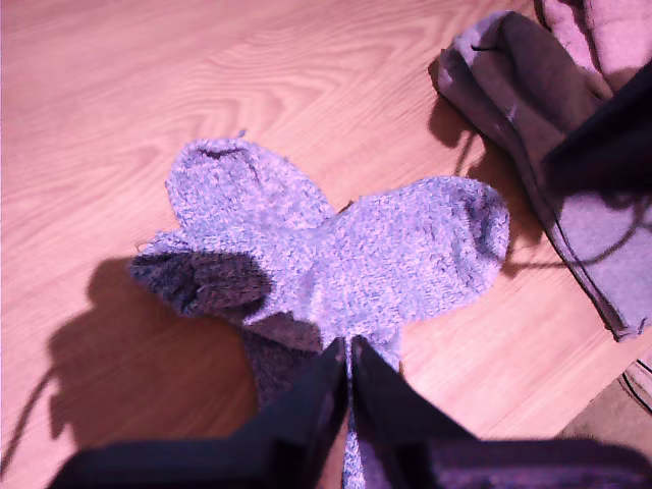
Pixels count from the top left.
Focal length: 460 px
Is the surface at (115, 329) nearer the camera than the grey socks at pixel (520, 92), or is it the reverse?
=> Going with the surface at (115, 329).
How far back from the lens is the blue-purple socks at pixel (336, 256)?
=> Estimated at 10.5 inches.
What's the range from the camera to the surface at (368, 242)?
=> Somewhere near 11.1 inches.
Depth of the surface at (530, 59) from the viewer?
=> It's roughly 12.0 inches from the lens.
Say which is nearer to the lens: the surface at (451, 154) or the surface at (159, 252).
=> Going with the surface at (159, 252).
